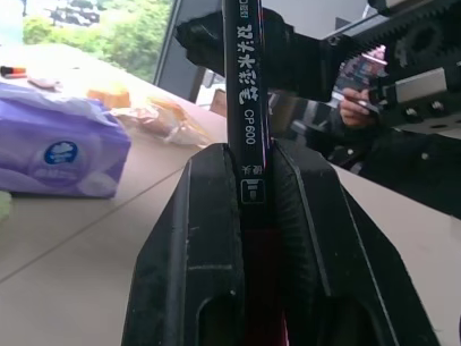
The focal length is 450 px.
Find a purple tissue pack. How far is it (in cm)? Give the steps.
Position in the image: (31, 141)
Opposite edges: (36, 193), (54, 94)
Span in pixels = √((54 − 36)² + (193 − 94)²) = 101 px
Real span ≈ 8.1 cm
Distance from the camera = focal length × real span / span in pixels = 450 × 8.1 / 101 = 36.1 cm
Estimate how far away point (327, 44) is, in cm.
17.7
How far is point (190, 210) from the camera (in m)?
0.071
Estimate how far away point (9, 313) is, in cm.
25.7
